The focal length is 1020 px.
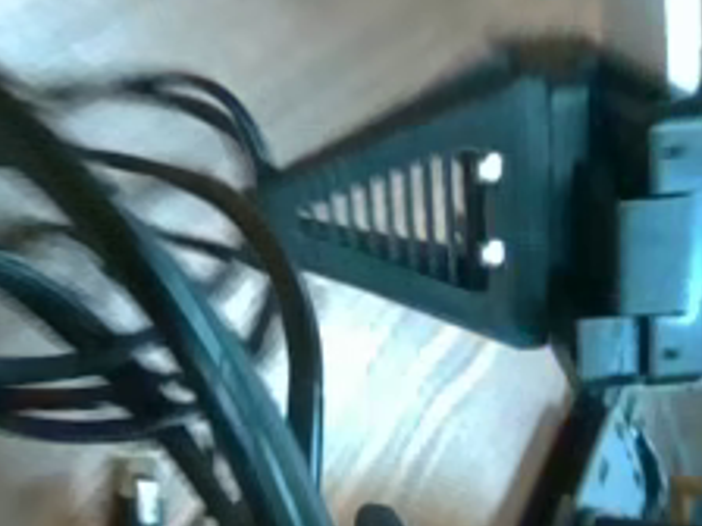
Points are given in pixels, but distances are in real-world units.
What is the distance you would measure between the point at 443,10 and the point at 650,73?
0.30 meters

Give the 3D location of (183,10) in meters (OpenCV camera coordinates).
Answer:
(-0.060, -0.090, 0.356)

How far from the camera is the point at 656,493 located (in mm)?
606

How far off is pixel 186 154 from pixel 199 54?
0.125 feet

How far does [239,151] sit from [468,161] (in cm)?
16.2

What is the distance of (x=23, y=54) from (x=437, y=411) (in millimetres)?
261

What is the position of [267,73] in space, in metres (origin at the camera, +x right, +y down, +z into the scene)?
(-0.033, -0.074, 0.392)

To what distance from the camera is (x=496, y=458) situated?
0.52 meters

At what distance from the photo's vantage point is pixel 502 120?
22.1cm

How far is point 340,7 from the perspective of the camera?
1.431 ft

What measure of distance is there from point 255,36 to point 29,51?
108 mm

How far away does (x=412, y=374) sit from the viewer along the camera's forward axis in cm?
46.5

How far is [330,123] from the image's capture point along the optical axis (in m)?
0.42

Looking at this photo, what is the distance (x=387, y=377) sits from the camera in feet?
1.47

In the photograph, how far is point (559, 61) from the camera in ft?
0.75

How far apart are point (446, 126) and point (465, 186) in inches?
0.61

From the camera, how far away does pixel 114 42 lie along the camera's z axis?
32.9cm

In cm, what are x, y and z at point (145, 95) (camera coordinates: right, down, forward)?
(-6.9, -5.7, 33.8)
